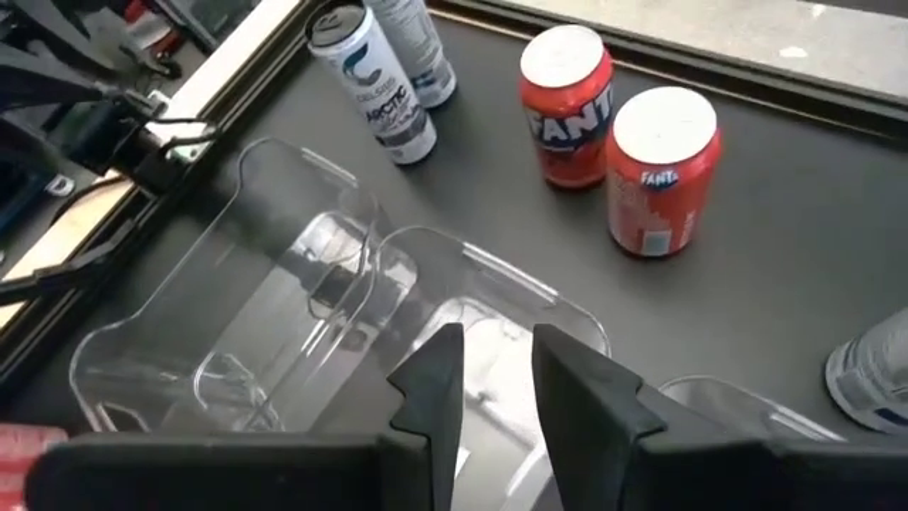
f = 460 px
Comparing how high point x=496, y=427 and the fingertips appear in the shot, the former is lower.
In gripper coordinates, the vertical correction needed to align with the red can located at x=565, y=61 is 7.1 cm up.
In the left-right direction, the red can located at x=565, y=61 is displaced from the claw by 6.3 cm right.
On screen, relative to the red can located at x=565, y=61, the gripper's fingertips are lower.
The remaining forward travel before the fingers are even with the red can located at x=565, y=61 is 23.7 cm.
